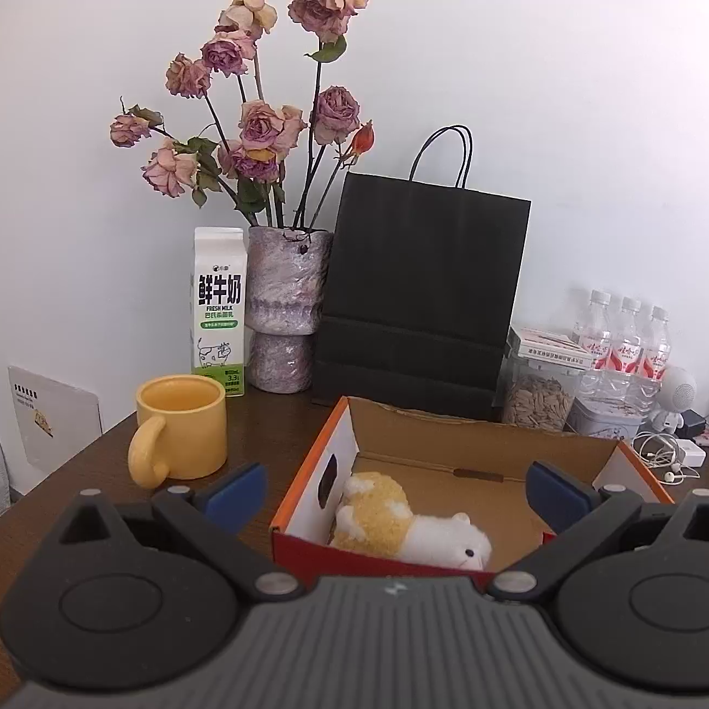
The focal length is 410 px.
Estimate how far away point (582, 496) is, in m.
0.099
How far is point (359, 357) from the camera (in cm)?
55.8
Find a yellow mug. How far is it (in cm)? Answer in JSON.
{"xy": [179, 442], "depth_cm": 33.2}
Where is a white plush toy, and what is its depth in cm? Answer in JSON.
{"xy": [376, 523], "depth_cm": 26.7}
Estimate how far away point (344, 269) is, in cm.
52.8
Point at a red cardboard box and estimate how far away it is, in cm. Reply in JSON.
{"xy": [452, 466], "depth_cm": 44.5}
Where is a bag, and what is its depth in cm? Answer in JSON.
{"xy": [425, 262], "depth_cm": 51.8}
